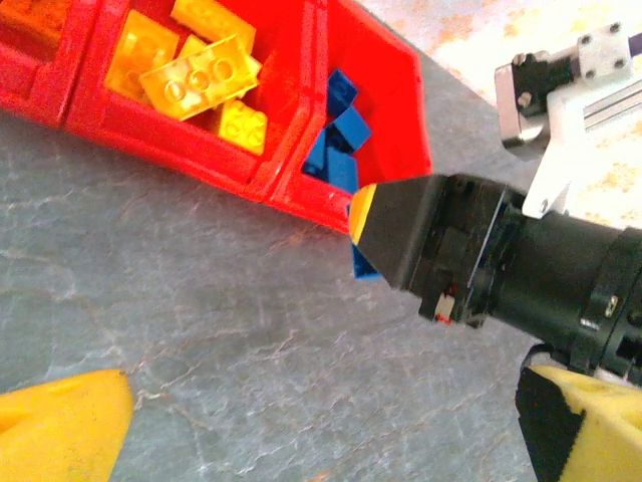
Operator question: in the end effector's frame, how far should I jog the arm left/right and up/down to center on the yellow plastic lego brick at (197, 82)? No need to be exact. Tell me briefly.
Shift 8 cm left and 6 cm up.
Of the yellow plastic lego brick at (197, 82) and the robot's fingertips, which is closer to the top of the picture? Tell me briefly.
The yellow plastic lego brick at (197, 82) is nearer the top of the picture than the robot's fingertips.
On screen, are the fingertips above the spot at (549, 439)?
Yes.
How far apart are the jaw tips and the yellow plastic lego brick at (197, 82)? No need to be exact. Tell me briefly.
Estimated at 21 cm.
